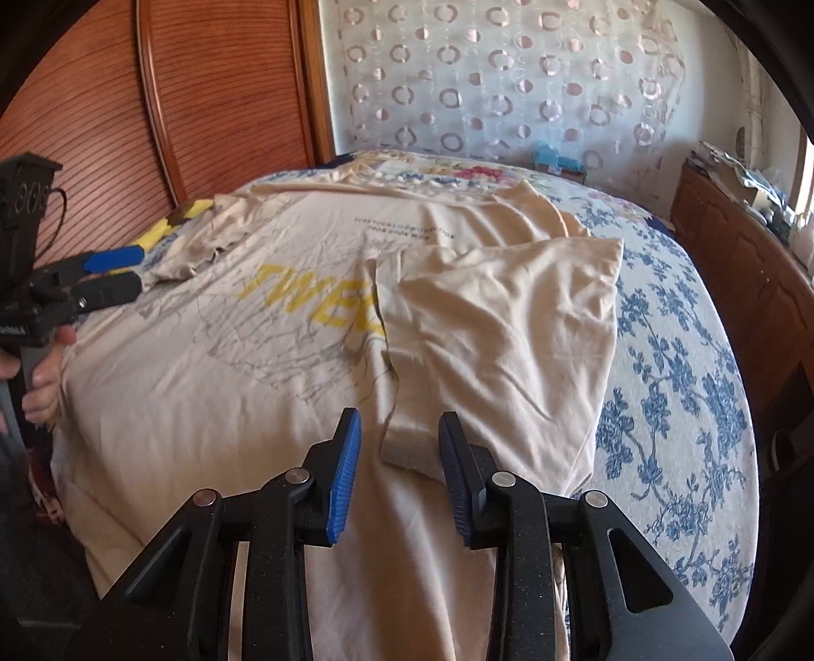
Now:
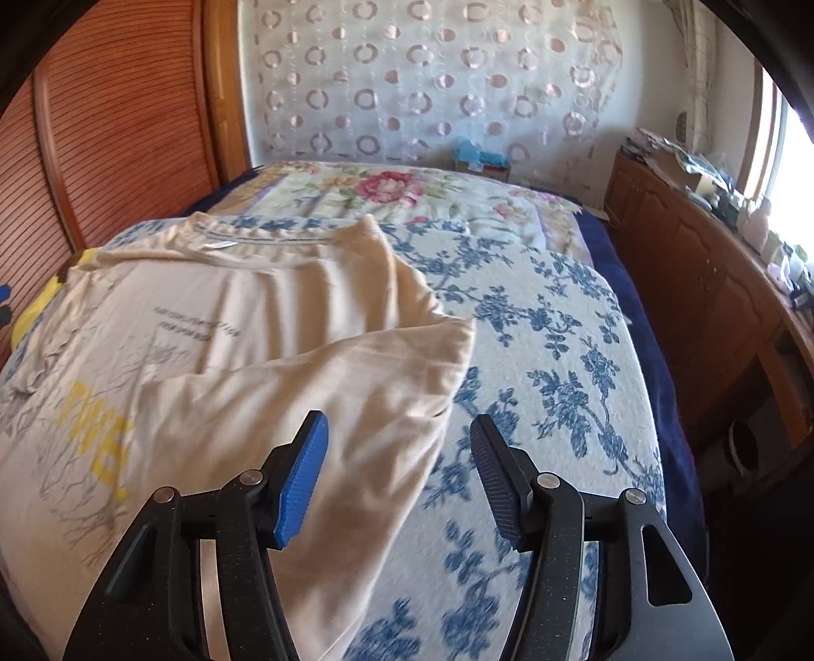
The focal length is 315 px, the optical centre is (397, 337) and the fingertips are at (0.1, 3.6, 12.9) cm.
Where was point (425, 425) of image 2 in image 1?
[608, 288]
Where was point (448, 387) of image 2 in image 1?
[613, 274]
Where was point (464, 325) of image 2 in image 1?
[615, 243]
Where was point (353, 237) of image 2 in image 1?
[517, 193]
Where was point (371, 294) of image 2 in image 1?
[550, 224]
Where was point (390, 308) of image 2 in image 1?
[565, 232]
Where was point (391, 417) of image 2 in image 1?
[590, 280]
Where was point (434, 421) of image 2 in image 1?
[613, 287]
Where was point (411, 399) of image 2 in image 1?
[597, 275]
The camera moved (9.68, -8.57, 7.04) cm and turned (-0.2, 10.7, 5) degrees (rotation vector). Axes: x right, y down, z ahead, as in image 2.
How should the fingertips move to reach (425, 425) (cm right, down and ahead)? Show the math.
Same point in image 1: (608, 288)
Lens distortion: too large to triangulate
Depth by eye ≈ 14.0 cm
Right of the camera ≈ 1.3 cm
Down from the camera ≈ 4.1 cm
From the fingertips = (right, down, depth) - fingertips = (1.3, 4.1, 14.0) - (0.1, 3.6, 12.9) = (1.2, 0.5, 1.1) cm
Is that point where the fingertips would close? maybe
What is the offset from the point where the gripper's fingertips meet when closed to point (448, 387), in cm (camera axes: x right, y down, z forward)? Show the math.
Same point in image 1: (613, 274)
Lens distortion: too large to triangulate
Depth by eye ≈ 15.2 cm
Right of the camera = (x - centre x) × depth / focal length = (448 - 397) × 15.2 / 315 = 2.5 cm
Down from the camera = (y - centre y) × depth / focal length = (387 - 337) × 15.2 / 315 = 2.4 cm
From the fingertips = (right, down, depth) - fingertips = (2.5, 2.4, 15.2) - (0.1, 3.6, 12.9) = (2.4, -1.2, 2.3) cm
Is that point where the fingertips would close? no
